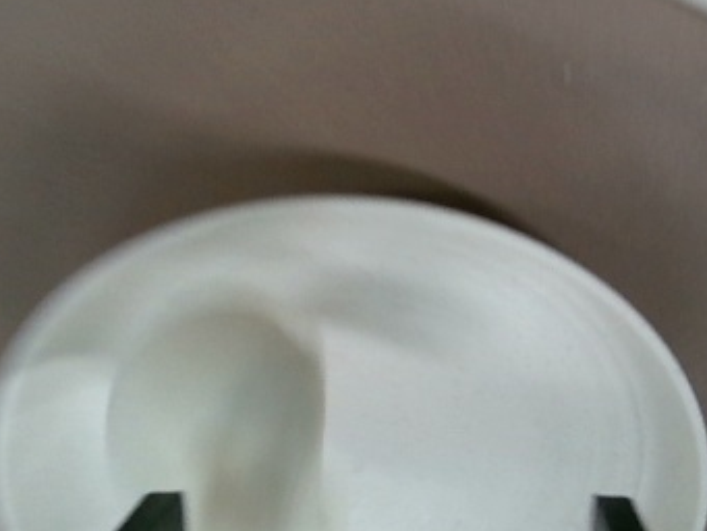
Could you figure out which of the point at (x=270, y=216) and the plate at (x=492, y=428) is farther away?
The plate at (x=492, y=428).
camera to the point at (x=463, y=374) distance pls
About 8.7 inches.
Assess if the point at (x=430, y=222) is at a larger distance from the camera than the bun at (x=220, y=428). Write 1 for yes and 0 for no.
0
